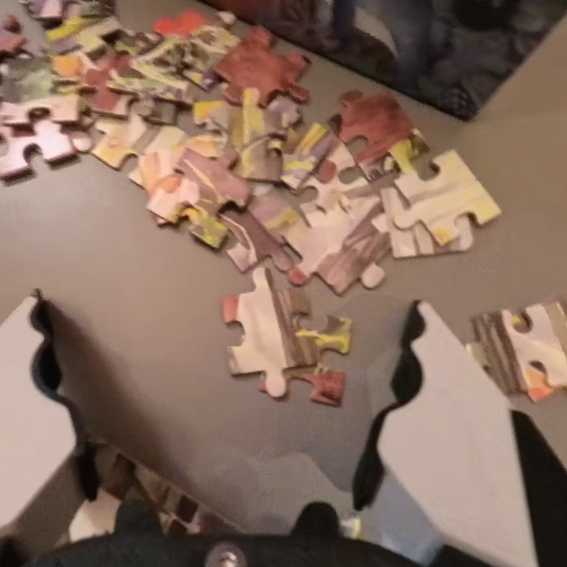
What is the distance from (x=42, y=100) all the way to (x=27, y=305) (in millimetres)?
99

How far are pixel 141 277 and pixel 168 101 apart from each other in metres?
0.08

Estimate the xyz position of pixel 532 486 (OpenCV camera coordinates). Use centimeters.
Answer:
(4.3, 3.7, 6.9)

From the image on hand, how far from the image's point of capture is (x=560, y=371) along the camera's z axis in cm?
15.4

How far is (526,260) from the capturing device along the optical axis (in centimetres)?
16.7

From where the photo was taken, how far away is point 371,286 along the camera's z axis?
153 mm

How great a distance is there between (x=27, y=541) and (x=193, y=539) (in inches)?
1.15

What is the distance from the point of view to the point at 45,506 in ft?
0.17

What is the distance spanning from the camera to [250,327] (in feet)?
0.46

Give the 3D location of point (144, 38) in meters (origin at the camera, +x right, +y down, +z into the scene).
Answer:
(-0.065, -0.109, 0.165)

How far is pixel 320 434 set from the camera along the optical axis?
134 mm

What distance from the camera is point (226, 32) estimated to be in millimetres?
177

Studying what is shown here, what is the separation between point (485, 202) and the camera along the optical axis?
171 mm

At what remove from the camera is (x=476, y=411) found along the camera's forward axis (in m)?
0.08

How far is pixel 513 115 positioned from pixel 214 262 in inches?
5.90

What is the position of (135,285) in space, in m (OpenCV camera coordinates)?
(-0.060, 0.002, 0.138)
